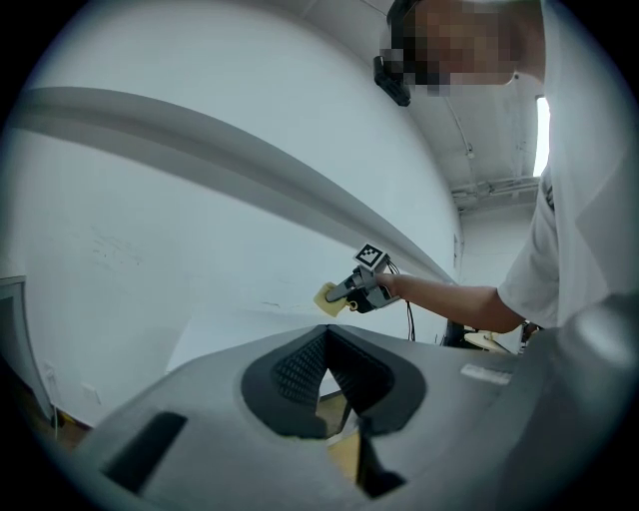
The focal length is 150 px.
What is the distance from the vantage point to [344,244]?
0.786m

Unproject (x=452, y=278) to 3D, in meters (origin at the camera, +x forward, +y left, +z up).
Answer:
(1.904, -2.046, -0.380)

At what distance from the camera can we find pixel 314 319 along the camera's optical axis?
67.3cm

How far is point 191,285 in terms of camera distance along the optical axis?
0.404 m

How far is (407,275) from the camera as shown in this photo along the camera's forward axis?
34.0 centimetres

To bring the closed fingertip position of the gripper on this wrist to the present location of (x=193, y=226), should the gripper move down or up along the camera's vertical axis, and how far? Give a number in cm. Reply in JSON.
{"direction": "up", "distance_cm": 15.0}

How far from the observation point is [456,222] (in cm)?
229.6

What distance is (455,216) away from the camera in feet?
7.488

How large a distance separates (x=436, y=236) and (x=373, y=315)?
1.096 m

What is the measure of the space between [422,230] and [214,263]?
1351mm

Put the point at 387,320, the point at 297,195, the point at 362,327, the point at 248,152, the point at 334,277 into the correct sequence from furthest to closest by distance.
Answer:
1. the point at 387,320
2. the point at 362,327
3. the point at 334,277
4. the point at 297,195
5. the point at 248,152

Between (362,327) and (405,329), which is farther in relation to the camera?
(405,329)

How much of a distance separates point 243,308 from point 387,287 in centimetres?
49.1

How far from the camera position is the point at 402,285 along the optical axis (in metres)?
0.332

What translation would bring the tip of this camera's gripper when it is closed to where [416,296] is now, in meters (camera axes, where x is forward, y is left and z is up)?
(0.202, -0.215, -0.046)

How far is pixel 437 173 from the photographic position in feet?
5.381

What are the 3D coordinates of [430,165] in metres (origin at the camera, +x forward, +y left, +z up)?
(1.440, -1.330, 1.095)

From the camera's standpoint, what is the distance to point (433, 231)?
1264 millimetres

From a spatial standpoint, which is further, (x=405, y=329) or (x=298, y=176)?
(x=405, y=329)

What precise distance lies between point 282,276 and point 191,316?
1.198ft

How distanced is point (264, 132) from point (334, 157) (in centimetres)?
29.4

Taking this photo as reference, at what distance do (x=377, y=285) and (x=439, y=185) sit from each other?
2.176 m

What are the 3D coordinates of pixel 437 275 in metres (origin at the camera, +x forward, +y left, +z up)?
(1.738, -1.571, -0.289)

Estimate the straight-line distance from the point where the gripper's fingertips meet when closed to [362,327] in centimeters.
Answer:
89.8

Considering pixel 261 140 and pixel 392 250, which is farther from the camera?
pixel 392 250

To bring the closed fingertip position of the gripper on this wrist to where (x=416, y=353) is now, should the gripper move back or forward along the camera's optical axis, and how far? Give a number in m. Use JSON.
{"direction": "back", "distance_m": 0.046}

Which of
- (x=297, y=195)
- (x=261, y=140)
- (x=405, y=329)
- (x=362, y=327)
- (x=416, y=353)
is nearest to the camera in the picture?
(x=416, y=353)
